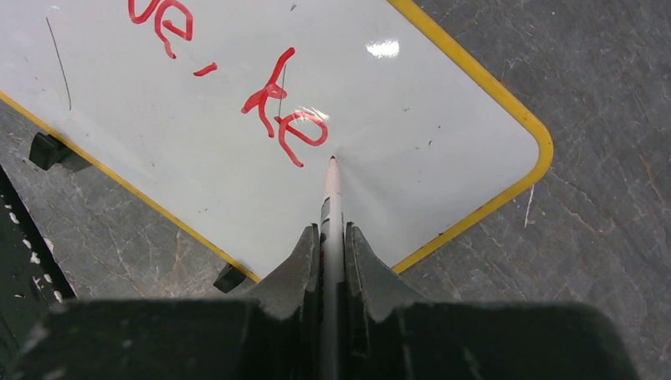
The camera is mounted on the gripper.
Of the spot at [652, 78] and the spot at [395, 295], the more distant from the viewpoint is the spot at [652, 78].
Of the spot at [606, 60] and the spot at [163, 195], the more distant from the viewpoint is the spot at [606, 60].
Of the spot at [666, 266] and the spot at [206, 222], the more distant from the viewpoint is the spot at [666, 266].
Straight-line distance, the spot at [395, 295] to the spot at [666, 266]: four hundred forty-seven millimetres.
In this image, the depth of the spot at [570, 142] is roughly three hundred forty-seven millimetres.
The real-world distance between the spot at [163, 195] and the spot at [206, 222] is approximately thirty-five millimetres.
